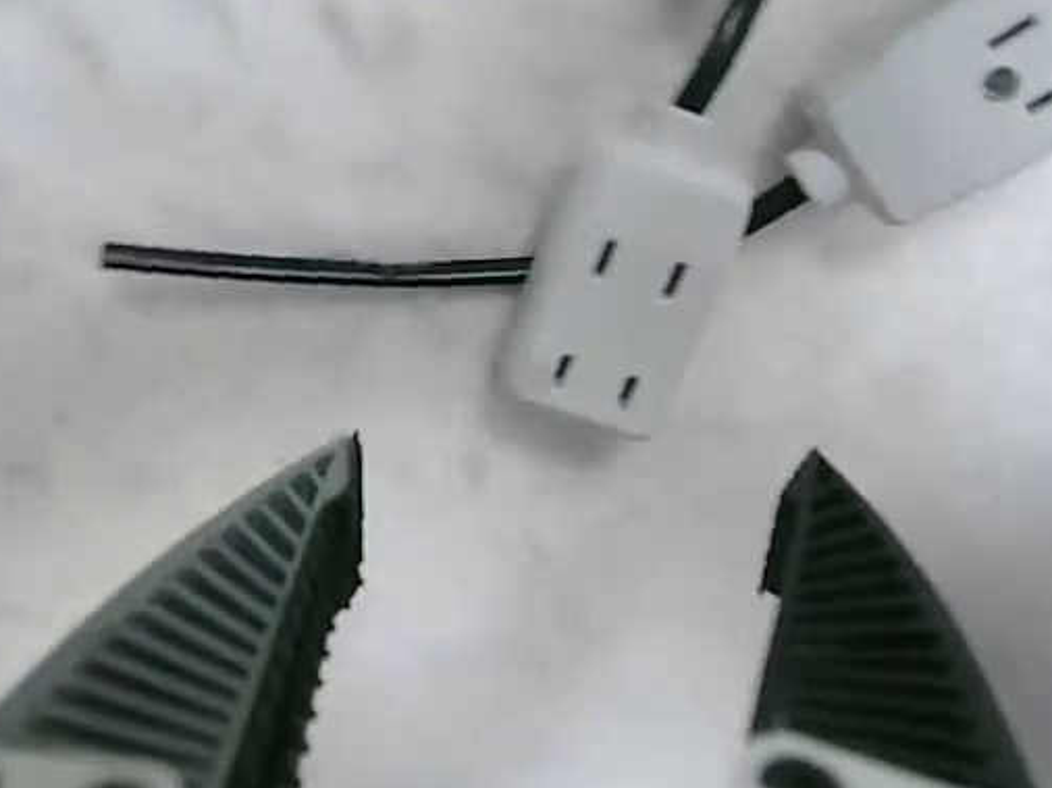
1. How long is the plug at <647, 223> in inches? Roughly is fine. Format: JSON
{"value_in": 2}
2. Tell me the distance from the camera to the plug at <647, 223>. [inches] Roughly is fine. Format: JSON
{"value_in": 6}
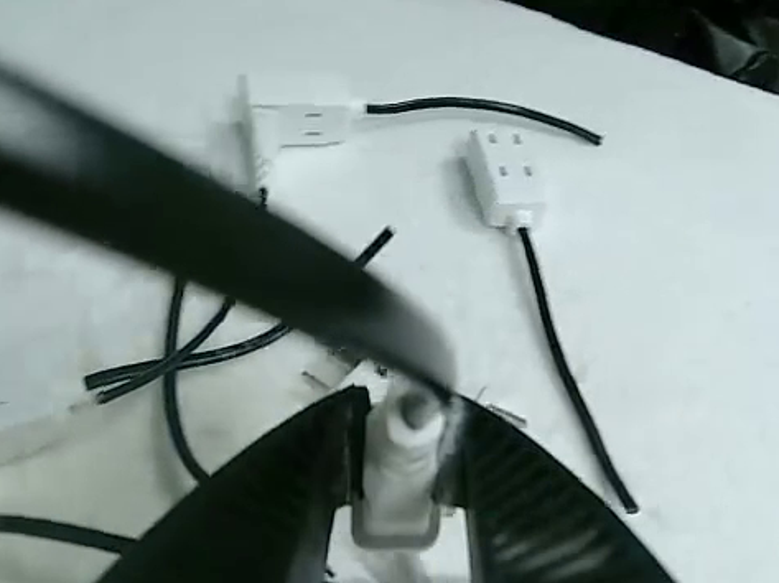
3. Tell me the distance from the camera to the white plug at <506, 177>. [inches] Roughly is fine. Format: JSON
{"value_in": 13}
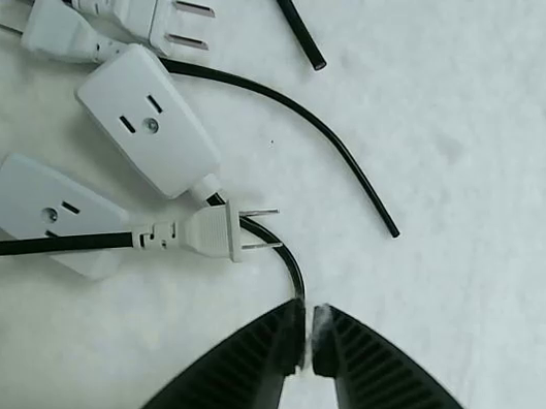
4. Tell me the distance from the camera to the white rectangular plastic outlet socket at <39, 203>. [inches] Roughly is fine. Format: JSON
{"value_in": 7}
